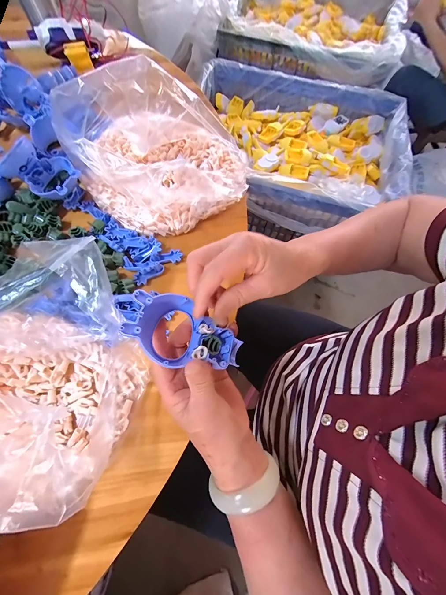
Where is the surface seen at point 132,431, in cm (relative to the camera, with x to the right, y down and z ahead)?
(-9.0, 13.4, 24.6)

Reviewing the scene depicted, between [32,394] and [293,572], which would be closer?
[293,572]

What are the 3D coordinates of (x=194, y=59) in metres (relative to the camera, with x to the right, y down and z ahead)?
(-0.141, -1.179, 1.217)

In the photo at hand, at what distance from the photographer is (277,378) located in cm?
37.8

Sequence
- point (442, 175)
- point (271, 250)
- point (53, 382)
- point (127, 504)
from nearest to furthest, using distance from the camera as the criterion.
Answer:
point (271, 250)
point (127, 504)
point (53, 382)
point (442, 175)

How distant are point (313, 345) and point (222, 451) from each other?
0.235 meters

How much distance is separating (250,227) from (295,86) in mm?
660

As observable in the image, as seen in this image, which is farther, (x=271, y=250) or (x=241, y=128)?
(x=241, y=128)

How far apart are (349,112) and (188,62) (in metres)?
0.777

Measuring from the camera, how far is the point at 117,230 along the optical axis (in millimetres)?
319

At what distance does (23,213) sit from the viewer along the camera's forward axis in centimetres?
32.5

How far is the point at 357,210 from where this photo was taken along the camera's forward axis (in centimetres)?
79.1

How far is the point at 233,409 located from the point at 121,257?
21.7 cm

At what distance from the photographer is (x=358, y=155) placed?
3.236 feet

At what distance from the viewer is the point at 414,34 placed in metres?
1.218

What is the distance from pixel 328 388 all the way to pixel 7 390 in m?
0.325

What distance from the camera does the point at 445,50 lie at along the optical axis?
108.4 cm

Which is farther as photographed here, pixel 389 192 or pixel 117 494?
pixel 389 192

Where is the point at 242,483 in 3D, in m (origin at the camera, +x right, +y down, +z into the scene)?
(0.017, 0.165, 0.218)

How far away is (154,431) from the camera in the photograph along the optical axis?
0.810ft

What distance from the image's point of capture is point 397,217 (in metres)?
0.302

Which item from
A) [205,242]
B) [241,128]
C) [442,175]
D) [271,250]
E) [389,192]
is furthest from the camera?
[442,175]

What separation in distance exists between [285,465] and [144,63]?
0.511 metres
